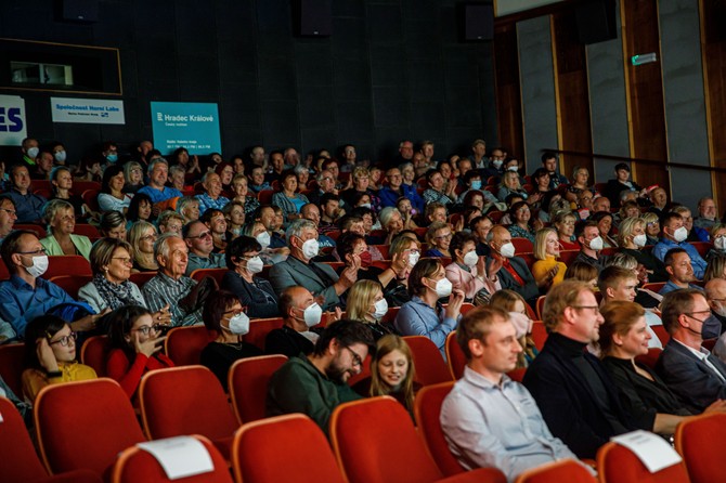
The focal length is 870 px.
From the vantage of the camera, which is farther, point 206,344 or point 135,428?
point 206,344

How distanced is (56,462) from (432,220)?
4.11 meters

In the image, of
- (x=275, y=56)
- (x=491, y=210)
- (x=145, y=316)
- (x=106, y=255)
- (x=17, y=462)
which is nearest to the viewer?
(x=17, y=462)

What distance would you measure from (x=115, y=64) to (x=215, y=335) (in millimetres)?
5262

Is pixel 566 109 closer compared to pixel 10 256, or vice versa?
pixel 10 256

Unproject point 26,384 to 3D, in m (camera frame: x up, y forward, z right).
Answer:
(-0.44, 2.68, -1.03)

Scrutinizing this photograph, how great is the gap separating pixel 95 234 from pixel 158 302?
1.62 m

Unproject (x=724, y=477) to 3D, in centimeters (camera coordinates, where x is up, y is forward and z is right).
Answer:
(-55, 204, 84)

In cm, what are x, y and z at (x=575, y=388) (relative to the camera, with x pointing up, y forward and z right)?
(-42, 248, 61)

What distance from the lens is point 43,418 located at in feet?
6.72

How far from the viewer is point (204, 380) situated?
256cm

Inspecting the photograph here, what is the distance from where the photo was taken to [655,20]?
8289 mm

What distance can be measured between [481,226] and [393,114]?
13.4ft

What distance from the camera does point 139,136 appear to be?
7891mm

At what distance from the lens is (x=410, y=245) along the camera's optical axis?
14.0 ft

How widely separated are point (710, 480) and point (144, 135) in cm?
668

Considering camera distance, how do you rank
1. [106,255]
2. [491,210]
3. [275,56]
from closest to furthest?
[106,255] < [491,210] < [275,56]

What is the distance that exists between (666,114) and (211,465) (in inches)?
297

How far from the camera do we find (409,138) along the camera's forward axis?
9297 mm

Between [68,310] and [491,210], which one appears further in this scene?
[491,210]

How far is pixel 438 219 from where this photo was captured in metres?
5.87

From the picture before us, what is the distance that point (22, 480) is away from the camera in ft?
6.40

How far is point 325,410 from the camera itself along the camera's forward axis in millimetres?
2430
